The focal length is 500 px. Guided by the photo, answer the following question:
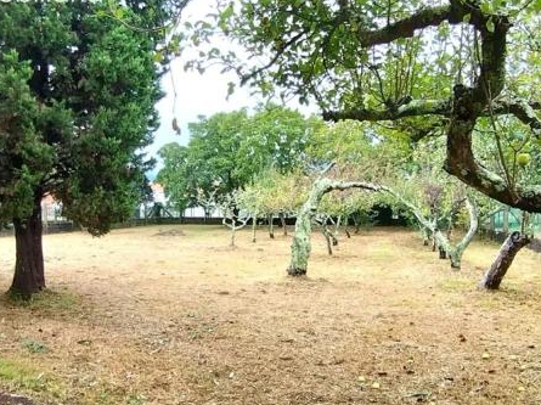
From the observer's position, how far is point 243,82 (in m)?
3.82

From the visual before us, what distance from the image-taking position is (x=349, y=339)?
5.04 meters

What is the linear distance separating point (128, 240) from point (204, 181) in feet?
27.0

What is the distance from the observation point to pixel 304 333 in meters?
5.31

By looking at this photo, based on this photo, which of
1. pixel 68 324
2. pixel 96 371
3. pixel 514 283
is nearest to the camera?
pixel 96 371

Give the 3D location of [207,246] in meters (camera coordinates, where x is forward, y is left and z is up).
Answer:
(17.08, 2.16, -1.50)

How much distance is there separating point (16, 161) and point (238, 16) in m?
3.59

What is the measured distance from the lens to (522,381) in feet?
12.5

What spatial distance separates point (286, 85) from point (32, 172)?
346 centimetres

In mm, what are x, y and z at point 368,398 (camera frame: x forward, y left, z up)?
(3447, -675, -1345)

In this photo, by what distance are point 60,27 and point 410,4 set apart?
411 centimetres

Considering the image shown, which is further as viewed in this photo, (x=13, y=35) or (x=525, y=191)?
(x=13, y=35)

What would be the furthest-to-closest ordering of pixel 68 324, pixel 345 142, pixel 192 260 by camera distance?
pixel 345 142 → pixel 192 260 → pixel 68 324

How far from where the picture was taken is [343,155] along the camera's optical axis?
1518 centimetres

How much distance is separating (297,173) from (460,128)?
14.9 metres

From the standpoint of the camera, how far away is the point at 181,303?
22.9 ft

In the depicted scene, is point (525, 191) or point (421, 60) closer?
point (525, 191)

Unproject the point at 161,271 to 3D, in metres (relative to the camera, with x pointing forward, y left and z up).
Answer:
(10.35, 2.27, -1.44)

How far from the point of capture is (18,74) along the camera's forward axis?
5.51m

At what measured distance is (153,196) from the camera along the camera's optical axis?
28.9 metres

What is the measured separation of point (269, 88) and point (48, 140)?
3.51 metres

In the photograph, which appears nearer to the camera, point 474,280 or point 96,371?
point 96,371

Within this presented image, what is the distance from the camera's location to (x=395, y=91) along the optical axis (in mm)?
3868
